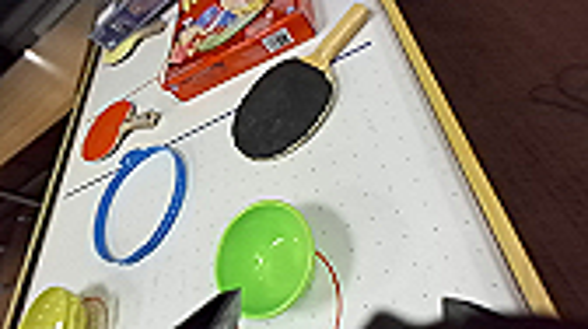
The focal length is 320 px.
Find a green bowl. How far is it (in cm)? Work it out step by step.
Location: (260, 257)
Edges: (231, 224), (300, 293)
Size in the image = √((300 − 231)² + (293 − 224)²) = 98 px
True size ≈ 9.9 cm
Depth = focal length × true size / size in the image = 320 × 9.9 / 98 = 32.3 cm
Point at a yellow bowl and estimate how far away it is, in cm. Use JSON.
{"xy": [54, 313], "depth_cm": 46.1}
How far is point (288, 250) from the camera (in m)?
0.333
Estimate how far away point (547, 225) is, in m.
0.829
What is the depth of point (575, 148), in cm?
85.2
